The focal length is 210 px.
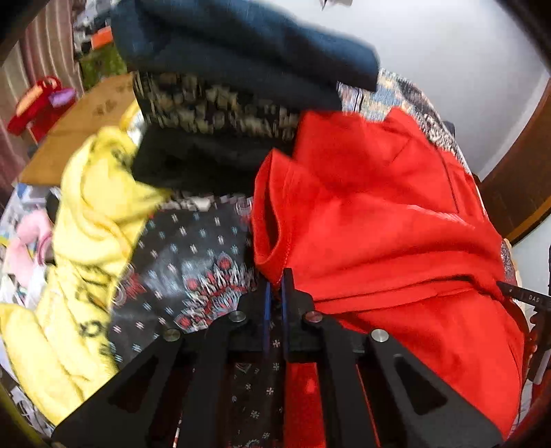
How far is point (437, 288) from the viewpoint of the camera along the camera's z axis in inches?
5.19

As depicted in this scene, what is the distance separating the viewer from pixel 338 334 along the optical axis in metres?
0.062

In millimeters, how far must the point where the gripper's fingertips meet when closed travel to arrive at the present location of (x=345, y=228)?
60

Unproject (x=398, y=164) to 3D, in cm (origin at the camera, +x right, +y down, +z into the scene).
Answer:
(17.4, -8.2, 25.8)

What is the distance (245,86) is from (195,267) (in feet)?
0.519

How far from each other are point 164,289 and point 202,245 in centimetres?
5.4

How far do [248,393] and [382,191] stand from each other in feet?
0.766

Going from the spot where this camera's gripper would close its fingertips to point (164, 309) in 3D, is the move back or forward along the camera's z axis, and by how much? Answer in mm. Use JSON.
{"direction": "forward", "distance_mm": 22}

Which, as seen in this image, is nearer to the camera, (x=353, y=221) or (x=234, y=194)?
(x=353, y=221)

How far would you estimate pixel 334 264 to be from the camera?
0.133 m

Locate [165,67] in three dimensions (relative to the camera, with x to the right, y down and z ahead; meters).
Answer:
(-0.082, -0.115, 0.110)

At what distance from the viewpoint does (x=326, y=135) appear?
0.168 meters

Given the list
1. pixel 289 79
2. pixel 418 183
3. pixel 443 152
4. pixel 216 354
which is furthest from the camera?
pixel 443 152

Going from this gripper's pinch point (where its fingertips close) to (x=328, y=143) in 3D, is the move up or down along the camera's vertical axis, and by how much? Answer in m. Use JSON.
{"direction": "up", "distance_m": 0.102}

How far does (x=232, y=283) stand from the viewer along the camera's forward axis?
0.604ft

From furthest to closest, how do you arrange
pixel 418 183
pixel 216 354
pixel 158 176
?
pixel 418 183 > pixel 158 176 > pixel 216 354

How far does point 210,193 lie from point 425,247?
222mm

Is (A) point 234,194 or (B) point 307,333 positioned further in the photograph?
(A) point 234,194

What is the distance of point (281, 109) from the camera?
0.166 meters

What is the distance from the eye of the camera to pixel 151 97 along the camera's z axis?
130 millimetres

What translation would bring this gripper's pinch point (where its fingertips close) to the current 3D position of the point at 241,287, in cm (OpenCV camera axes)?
(-3.1, 2.5, 5.6)

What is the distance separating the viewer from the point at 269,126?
0.180m

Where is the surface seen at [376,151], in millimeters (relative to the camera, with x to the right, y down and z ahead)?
(103, -72, 191)

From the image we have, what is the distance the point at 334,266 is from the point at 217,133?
15.2cm

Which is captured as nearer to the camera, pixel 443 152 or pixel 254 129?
pixel 254 129

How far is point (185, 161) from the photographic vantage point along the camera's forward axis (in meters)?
0.196
